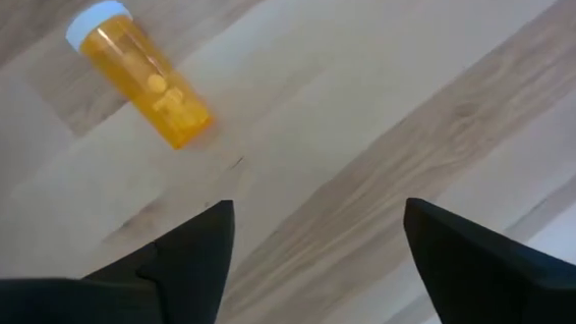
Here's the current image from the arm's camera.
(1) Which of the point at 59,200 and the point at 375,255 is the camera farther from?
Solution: The point at 375,255
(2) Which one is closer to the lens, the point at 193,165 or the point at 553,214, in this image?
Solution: The point at 193,165
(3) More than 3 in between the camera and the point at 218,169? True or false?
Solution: True
